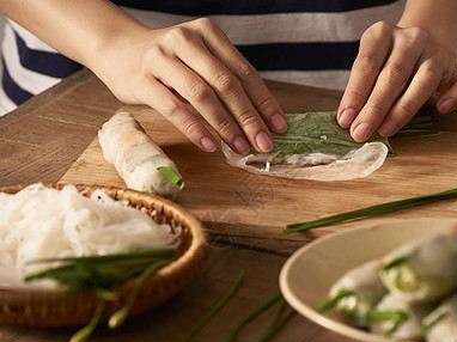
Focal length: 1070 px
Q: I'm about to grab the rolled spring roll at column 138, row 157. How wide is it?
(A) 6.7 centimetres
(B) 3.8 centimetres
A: B
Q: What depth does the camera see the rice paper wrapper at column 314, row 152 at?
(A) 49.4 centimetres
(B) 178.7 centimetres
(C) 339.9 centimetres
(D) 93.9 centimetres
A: D
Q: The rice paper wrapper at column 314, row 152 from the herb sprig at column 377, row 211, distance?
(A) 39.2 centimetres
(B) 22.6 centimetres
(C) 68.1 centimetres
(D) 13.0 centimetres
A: D
